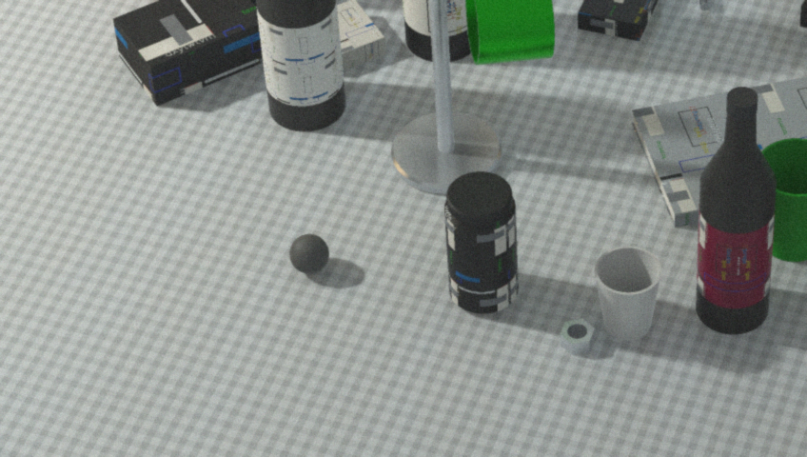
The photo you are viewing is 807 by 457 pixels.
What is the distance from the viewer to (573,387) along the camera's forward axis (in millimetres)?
2790

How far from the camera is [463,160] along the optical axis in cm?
301.0

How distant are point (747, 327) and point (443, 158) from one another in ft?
1.336

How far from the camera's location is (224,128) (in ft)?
10.131

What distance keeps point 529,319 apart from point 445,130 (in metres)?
0.259

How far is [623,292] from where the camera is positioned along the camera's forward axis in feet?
9.079

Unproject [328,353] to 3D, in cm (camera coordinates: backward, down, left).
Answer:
(-283.9, 13.0, 7.8)

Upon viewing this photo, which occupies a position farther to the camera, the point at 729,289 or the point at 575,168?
the point at 575,168

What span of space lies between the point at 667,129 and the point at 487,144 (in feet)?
0.656

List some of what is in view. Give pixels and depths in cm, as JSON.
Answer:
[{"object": "bottle", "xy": [736, 225], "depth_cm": 271.2}, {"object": "ball", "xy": [309, 253], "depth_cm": 289.1}]

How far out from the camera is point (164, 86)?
3.103 meters

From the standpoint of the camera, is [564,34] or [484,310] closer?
[484,310]

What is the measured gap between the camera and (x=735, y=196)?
2691 mm

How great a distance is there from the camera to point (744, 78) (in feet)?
10.168

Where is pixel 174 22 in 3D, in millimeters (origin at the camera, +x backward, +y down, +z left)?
(-3128, -236, 263)

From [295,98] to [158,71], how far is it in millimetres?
166

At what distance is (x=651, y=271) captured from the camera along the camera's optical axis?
2.812 m
